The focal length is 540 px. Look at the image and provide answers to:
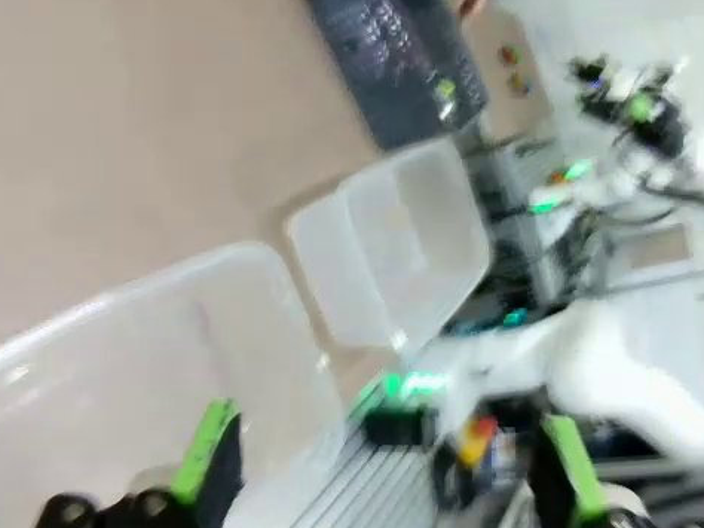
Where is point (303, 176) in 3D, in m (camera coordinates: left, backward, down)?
(0.060, -0.664, -0.109)

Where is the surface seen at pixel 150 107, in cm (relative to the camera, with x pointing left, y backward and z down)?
(20.1, -50.1, -15.7)

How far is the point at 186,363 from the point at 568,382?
0.591 meters

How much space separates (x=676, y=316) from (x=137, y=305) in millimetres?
2681

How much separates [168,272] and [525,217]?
1465 mm

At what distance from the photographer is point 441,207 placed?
0.944 metres

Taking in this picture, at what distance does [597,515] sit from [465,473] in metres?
1.045

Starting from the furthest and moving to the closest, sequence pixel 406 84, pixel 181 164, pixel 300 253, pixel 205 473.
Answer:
pixel 406 84 > pixel 300 253 > pixel 181 164 > pixel 205 473

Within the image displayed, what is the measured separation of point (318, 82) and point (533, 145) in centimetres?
123.7

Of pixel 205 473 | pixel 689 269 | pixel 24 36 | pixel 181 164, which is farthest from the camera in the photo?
pixel 689 269

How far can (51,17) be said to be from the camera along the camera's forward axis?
0.421 metres

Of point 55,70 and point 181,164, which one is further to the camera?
point 181,164

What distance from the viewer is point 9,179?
372 mm

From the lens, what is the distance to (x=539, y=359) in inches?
34.14

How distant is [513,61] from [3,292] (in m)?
1.802

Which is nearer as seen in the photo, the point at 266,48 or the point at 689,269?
the point at 266,48

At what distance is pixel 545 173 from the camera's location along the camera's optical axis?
180.7 cm

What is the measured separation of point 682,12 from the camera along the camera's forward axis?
2130mm

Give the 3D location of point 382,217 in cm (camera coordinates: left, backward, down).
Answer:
(-4.4, -78.4, -6.7)

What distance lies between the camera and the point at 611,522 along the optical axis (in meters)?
0.089

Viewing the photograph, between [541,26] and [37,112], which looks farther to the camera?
[541,26]

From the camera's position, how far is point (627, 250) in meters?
2.489

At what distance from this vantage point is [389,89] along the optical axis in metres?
0.727
